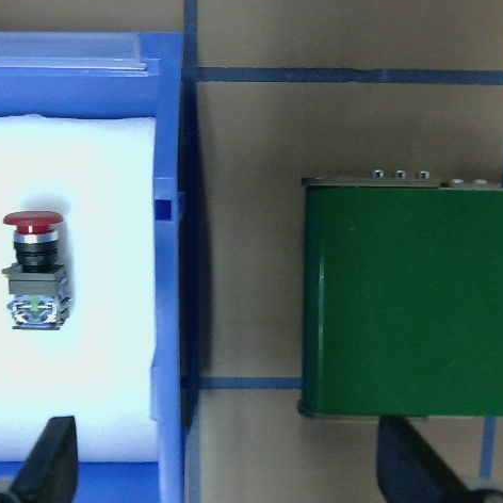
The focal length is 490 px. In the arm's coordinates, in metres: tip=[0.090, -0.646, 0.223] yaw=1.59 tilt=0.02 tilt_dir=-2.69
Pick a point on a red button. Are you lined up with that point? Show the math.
Red button: at (35, 221)
Going straight down, the gripper lands at: (214, 295)
Offset right in the image ≈ -0.116 m
Offset up in the image ≈ 0.063 m
Image right, in the arm's axes = (cos(yaw), sin(yaw)) = (cos(1.59), sin(1.59)) = (-0.019, 1.000)
Image up, in the arm's axes = (-sin(yaw), cos(yaw)) = (-1.000, -0.019)
Move = offset right × image right + offset up × image up = -0.116 × (-0.019, 1.000) + 0.063 × (-1.000, -0.019) = (-0.061, -0.117) m
Target = tip + move = (0.090, -0.646) + (-0.061, -0.117) = (0.029, -0.763) m
Length of the move = √((-0.061)² + (-0.117)²) = 0.132 m
Lined up (within 0.02 m)? 0.132 ≥ 0.02, so no
